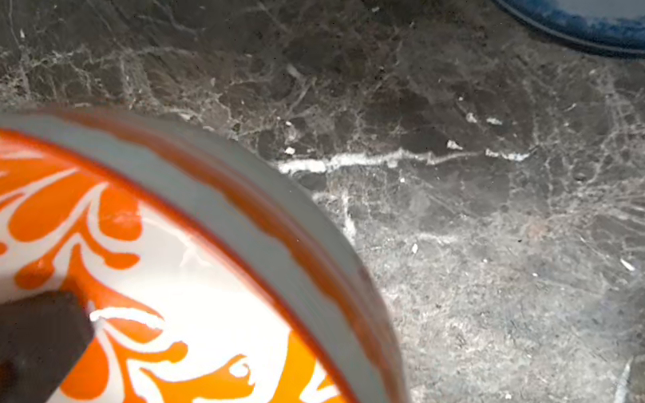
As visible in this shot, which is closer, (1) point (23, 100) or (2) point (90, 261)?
(2) point (90, 261)

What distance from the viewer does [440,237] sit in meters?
0.228

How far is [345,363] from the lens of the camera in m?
0.073

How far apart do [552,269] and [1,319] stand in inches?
7.12

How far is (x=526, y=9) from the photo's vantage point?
132mm

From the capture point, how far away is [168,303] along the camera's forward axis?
0.135 metres

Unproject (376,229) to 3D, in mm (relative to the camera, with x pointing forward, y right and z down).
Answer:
(240, 25, 11)

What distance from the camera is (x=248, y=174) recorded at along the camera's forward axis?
8.4 centimetres

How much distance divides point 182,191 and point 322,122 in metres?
0.170

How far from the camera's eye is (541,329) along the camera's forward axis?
0.713 ft

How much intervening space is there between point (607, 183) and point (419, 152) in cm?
7.5

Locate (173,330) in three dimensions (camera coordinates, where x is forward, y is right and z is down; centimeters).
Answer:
(13.8, -3.4, 2.8)

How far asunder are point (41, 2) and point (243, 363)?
244 mm

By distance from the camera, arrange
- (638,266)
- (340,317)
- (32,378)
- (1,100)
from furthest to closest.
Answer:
(1,100) → (638,266) → (32,378) → (340,317)

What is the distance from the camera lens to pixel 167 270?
5.19 inches

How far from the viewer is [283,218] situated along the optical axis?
3.16 inches

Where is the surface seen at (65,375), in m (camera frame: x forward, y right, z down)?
(0.135, -0.057, 0.036)

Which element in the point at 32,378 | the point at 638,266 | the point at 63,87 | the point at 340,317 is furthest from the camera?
the point at 63,87

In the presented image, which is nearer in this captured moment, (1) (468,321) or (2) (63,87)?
(1) (468,321)

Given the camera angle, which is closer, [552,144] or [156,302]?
[156,302]

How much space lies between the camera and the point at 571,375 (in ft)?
0.708

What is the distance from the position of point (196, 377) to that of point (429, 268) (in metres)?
0.121
